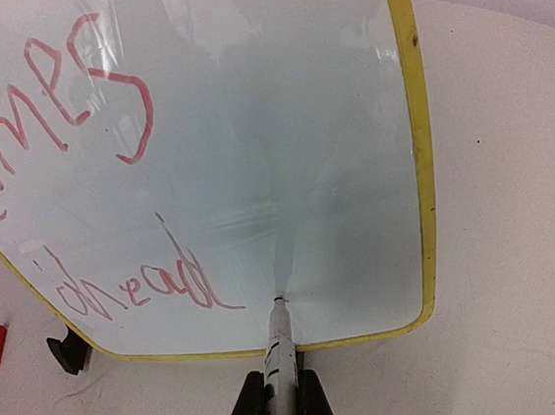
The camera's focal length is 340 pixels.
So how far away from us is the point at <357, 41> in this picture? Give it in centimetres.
7.5
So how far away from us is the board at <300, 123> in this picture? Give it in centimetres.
9.1
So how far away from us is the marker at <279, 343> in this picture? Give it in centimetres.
11.0
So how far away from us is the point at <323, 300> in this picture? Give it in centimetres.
13.9
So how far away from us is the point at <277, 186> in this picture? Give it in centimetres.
10.6
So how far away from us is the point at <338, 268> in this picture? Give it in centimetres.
12.6
